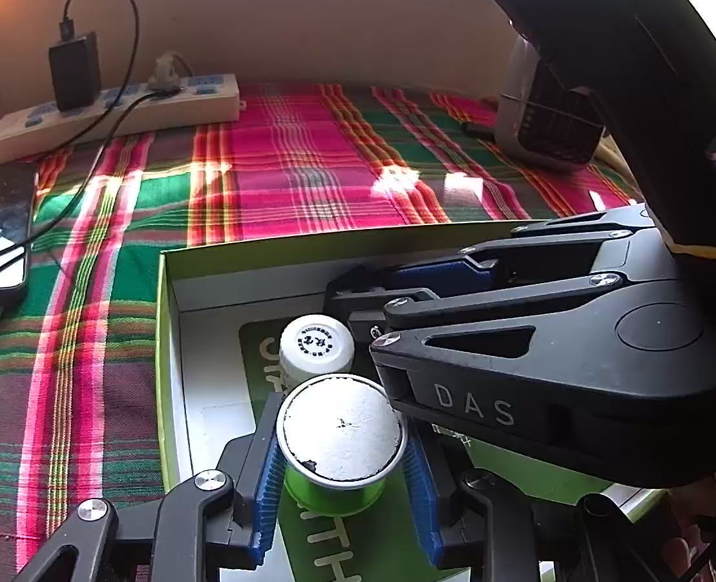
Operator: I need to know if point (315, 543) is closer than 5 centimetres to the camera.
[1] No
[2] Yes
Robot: 1
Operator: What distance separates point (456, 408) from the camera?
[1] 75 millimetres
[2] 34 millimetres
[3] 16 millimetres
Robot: 1
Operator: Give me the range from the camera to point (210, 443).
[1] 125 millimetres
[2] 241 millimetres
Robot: 1
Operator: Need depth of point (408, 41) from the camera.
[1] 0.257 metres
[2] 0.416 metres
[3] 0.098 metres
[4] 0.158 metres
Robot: 2
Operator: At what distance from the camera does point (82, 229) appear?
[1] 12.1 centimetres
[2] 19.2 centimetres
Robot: 2
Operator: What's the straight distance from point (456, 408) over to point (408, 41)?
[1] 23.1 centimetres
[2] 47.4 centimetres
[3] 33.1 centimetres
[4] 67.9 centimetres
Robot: 2
